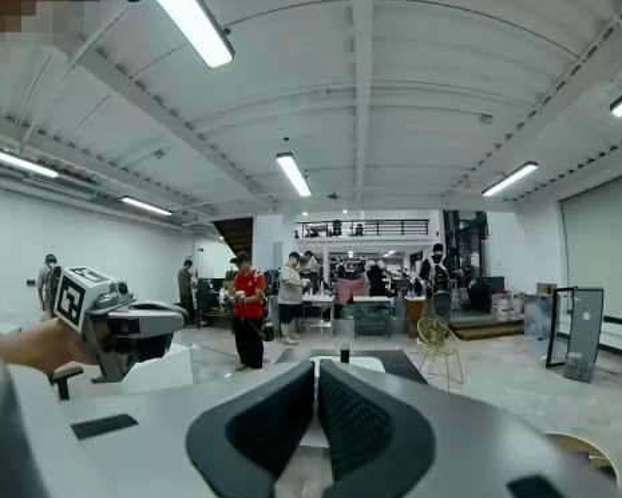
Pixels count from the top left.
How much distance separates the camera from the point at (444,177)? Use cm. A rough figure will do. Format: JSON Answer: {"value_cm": 304}
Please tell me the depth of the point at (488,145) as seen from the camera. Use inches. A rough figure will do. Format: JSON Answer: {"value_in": 77}
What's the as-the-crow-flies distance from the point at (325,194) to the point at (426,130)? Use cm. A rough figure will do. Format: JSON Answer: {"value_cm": 245}
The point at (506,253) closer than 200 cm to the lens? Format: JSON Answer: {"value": false}
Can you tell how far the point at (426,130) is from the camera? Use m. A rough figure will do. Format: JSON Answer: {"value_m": 1.98}
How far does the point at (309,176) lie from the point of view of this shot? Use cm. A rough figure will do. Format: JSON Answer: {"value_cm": 338}
